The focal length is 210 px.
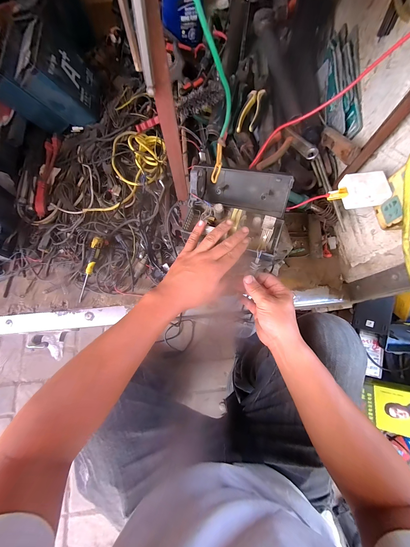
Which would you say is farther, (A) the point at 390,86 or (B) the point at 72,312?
(B) the point at 72,312

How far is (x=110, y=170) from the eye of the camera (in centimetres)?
56.3

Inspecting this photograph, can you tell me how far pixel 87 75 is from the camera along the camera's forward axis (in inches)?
23.81

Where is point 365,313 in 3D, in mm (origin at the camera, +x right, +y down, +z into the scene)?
(453, 114, 585)

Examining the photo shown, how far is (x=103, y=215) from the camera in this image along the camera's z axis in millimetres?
556

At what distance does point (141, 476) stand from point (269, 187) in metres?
0.509

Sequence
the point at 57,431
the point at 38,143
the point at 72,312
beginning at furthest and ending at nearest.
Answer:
the point at 38,143, the point at 72,312, the point at 57,431

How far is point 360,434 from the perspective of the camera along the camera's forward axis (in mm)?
261

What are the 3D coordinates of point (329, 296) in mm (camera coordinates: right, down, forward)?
(308, 57, 513)

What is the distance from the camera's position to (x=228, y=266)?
32.0 centimetres

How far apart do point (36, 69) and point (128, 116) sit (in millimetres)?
209

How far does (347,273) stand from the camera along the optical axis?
19.76 inches

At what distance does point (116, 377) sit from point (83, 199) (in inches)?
20.10

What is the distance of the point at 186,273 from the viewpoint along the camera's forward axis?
30.6 centimetres

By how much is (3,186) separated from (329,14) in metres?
0.865

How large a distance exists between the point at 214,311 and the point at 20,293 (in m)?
0.489

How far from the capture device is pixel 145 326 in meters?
0.280

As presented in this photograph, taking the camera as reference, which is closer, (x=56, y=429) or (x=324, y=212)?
(x=56, y=429)

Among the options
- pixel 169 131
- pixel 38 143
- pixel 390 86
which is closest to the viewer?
pixel 169 131

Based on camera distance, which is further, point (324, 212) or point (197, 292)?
point (324, 212)

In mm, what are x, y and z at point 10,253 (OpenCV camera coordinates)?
(-496, -51, 529)

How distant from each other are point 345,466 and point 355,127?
0.580 metres

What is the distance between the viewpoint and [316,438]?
11.26 inches
